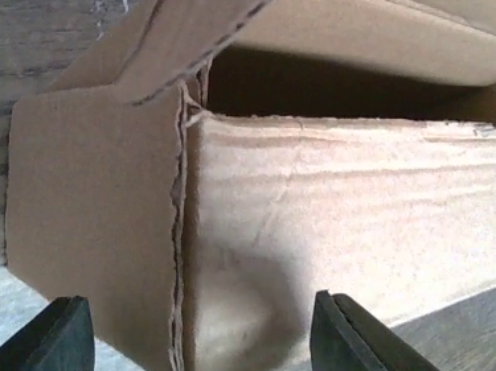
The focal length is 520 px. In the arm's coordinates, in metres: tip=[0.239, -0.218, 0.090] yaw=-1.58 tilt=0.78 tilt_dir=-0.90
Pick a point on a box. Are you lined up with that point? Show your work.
Box: at (393, 79)
Going straight down, the gripper lands at: (203, 325)
Error right in the image ≈ 0.111 m
Error up in the image ≈ 0.057 m
Image right, in the arm's axes = (cos(yaw), sin(yaw)) = (cos(-1.58), sin(-1.58)) = (-0.009, -1.000)
Image up, in the arm's axes = (-sin(yaw), cos(yaw)) = (1.000, -0.009)
Move = error right × image right + error up × image up = 0.111 × (-0.009, -1.000) + 0.057 × (1.000, -0.009) = (0.056, -0.112) m
New position = tip + move = (0.239, -0.218) + (0.056, -0.112) = (0.295, -0.330) m
Distance to move = √(0.056² + (-0.112)²) = 0.125 m
Lined up (within 0.02 m)? 0.125 ≥ 0.02, so no
